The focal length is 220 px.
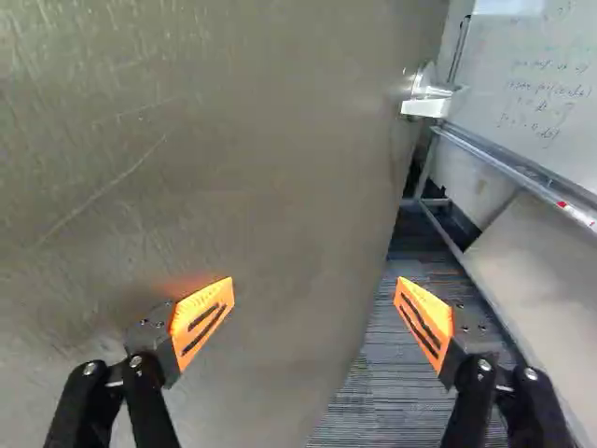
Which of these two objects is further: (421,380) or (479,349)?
(421,380)

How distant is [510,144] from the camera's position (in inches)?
36.74

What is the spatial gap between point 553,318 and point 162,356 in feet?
4.324

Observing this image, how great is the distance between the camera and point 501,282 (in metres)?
1.115

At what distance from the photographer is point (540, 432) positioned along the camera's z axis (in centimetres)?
7.5

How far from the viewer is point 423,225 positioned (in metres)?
1.707

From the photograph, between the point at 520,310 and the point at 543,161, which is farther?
the point at 520,310

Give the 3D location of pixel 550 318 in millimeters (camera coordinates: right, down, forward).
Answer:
(983, 347, 862)

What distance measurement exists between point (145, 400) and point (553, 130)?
3.997 ft

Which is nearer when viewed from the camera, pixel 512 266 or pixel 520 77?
pixel 520 77

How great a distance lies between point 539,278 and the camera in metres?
0.927

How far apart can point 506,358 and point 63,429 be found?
1386 mm

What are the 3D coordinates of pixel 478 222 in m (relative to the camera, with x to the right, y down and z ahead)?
(1.182, -0.069, 1.521)

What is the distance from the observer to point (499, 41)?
3.173ft

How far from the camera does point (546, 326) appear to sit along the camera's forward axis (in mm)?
876

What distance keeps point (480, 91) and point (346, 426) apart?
1630 mm

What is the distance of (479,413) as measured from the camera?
8.3 centimetres
